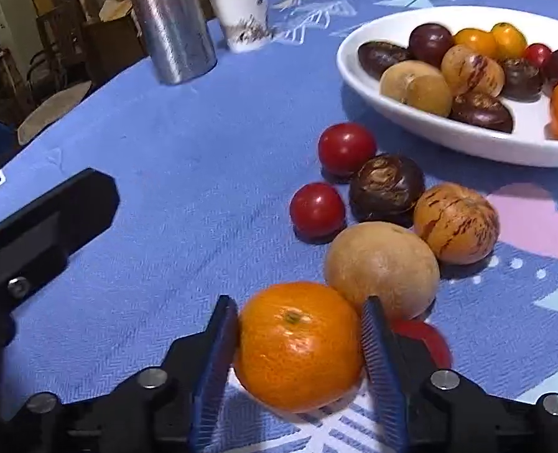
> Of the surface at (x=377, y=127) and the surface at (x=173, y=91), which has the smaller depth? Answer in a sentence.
Comparing how far the surface at (x=377, y=127) and the surface at (x=173, y=91) are from the camera, the nearer is the surface at (x=377, y=127).
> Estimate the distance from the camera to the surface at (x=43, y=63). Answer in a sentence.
The estimated depth of the surface at (x=43, y=63) from the camera is 171.4 centimeters.
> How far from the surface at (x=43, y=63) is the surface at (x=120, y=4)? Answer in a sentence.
Going straight from the surface at (x=120, y=4) to the surface at (x=43, y=63) covers 72.2 centimeters.
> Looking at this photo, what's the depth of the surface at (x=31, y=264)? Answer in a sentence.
Relative to the camera, the surface at (x=31, y=264) sits at a depth of 7.3 centimeters.
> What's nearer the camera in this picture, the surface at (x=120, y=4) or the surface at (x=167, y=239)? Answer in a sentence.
Weighing the surface at (x=120, y=4) against the surface at (x=167, y=239) for camera distance, the nearer is the surface at (x=167, y=239).
